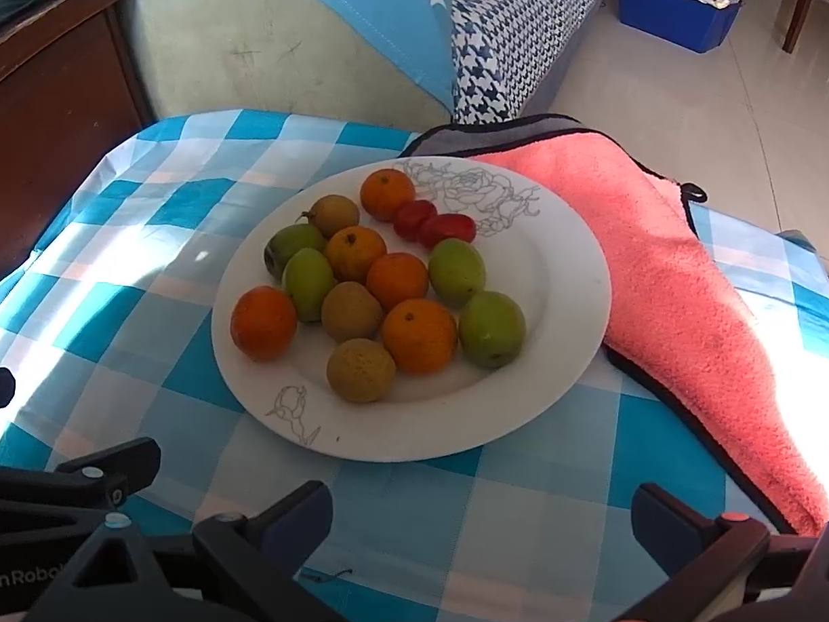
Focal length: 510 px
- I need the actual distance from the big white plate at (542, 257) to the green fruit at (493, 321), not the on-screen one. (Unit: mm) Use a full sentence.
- In the real scene, the big white plate at (542, 257) and the green fruit at (493, 321) are separated by 68 millimetres, point to point.
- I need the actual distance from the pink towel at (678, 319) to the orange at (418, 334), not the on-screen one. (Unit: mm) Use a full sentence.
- In the real scene, the pink towel at (678, 319) and the orange at (418, 334) are separated by 119 millimetres, point to point.
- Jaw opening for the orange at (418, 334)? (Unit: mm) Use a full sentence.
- The physical width of the orange at (418, 334) comes out to 30 millimetres.
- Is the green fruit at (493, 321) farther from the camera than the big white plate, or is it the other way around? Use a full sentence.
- In terms of distance to the camera, between the green fruit at (493, 321) and the big white plate the larger belongs to the big white plate.
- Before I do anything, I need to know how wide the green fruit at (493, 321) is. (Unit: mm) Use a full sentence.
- The real width of the green fruit at (493, 321) is roughly 28 millimetres.
